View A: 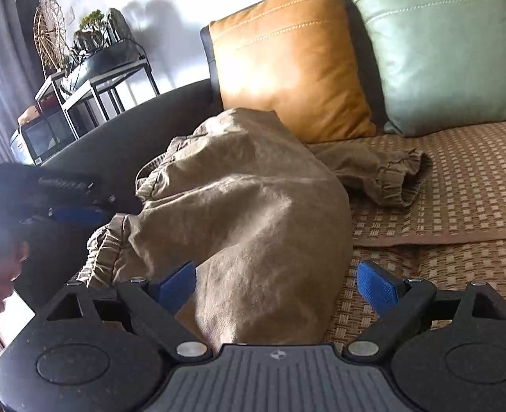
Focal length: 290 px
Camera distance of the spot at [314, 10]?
Around 529 mm
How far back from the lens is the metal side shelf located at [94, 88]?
Around 870 mm
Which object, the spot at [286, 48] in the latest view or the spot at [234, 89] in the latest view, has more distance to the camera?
The spot at [234, 89] in the latest view
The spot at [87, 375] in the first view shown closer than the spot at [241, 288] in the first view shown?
Yes
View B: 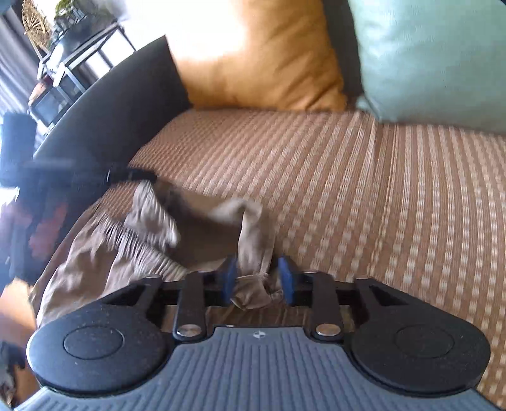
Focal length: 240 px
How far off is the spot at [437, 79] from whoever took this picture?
Around 222 mm
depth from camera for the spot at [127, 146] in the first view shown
Around 705 mm
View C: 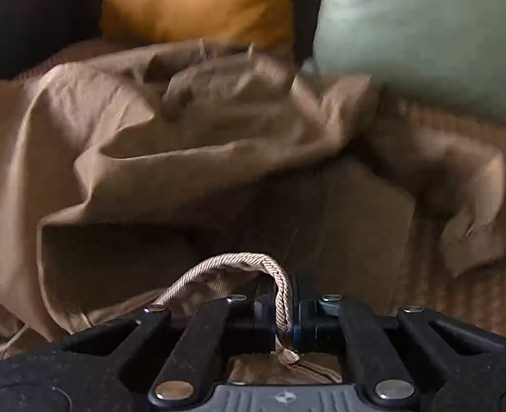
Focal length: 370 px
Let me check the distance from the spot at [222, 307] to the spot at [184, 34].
Around 582 mm
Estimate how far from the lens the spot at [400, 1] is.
Around 417 mm
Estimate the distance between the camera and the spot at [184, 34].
Around 574 mm
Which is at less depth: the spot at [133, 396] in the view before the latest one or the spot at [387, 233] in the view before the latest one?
The spot at [133, 396] in the view before the latest one
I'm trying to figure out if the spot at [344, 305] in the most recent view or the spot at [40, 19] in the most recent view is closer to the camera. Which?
The spot at [344, 305] in the most recent view
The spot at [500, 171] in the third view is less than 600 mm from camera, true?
Yes
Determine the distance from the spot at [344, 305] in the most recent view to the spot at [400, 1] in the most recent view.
Around 471 mm
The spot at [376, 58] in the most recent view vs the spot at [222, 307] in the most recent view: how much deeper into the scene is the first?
Around 389 mm
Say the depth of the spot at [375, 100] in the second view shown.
Around 333 mm
